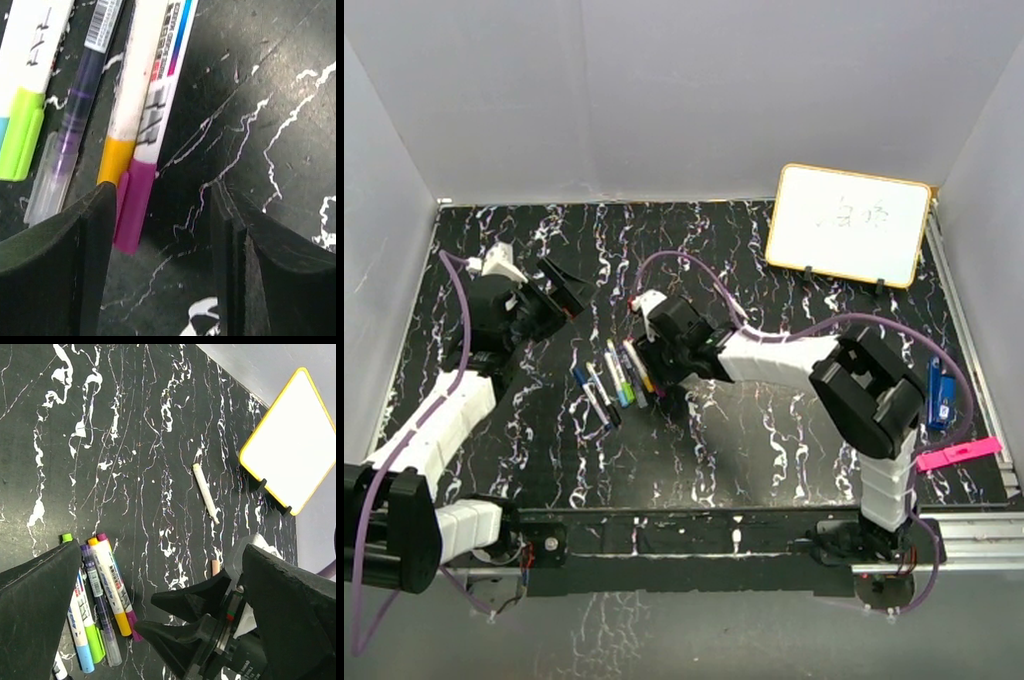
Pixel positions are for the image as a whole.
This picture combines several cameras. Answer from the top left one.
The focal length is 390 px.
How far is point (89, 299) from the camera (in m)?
0.10
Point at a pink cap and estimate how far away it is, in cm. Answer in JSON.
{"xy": [129, 212], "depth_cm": 16.1}
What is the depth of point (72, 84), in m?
0.16
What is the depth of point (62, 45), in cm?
16.0
